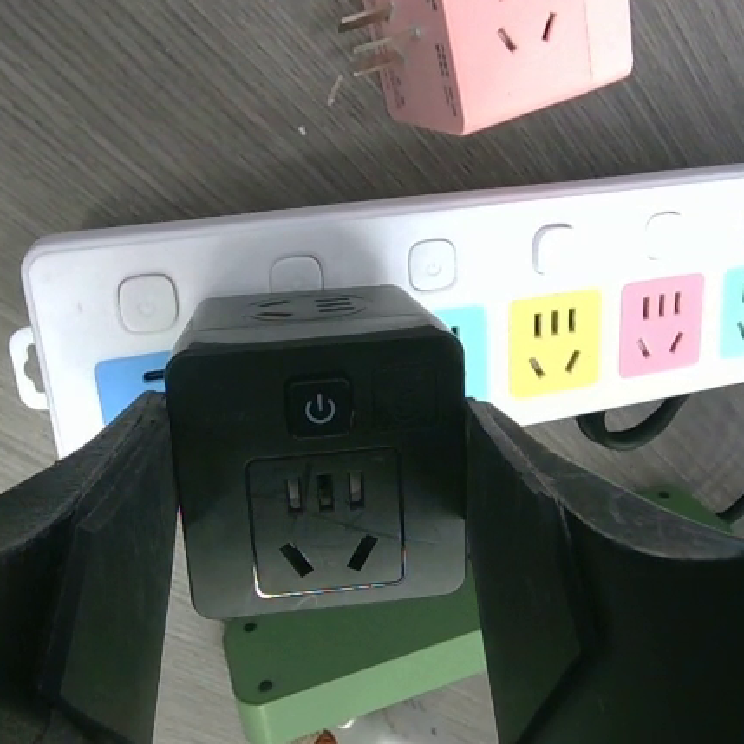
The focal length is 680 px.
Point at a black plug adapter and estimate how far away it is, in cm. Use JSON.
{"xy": [316, 404], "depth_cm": 13.2}
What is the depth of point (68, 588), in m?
0.081
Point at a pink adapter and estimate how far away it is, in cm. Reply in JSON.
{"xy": [498, 14], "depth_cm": 18.4}
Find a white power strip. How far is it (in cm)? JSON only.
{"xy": [593, 293], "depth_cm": 22.0}
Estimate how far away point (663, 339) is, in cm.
23.2
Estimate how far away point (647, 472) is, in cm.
35.6
